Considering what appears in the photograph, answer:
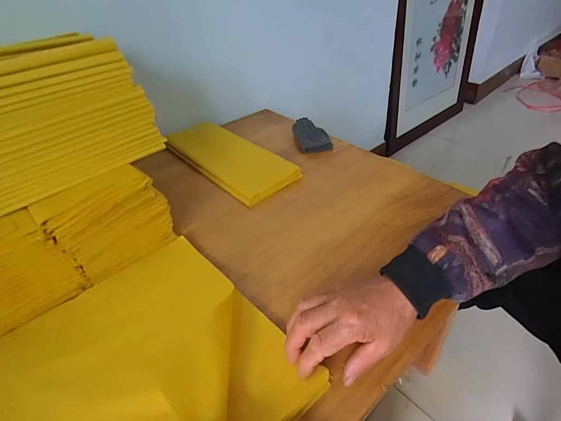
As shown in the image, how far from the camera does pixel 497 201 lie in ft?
0.998

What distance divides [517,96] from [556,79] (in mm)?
330

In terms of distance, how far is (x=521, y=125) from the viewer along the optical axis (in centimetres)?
170.8

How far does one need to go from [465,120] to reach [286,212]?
1.660 m

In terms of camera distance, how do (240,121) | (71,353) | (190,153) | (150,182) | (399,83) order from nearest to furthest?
1. (71,353)
2. (150,182)
3. (190,153)
4. (240,121)
5. (399,83)

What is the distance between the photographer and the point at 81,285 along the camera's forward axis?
0.440 m

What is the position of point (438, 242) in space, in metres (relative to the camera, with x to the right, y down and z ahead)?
(0.160, 0.032, 0.308)

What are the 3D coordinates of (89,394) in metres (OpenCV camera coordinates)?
(-0.182, 0.177, 0.333)

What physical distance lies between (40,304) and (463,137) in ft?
6.021

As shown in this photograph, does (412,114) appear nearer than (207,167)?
No

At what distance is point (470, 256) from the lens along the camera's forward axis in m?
0.288

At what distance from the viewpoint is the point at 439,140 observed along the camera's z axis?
1587 mm

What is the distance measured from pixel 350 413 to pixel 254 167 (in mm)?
420

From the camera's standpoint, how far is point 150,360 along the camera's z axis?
1.147ft

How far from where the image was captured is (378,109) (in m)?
1.426

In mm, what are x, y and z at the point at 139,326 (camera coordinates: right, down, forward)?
(-156, 130, 382)

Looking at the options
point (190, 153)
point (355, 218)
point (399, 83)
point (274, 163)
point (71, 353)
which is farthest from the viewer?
point (399, 83)

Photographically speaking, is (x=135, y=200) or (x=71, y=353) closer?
(x=71, y=353)

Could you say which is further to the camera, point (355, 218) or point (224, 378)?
point (355, 218)

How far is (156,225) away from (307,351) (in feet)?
0.933

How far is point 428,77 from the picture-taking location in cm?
146.5

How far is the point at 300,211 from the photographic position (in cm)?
52.6

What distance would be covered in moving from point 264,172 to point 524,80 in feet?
7.546
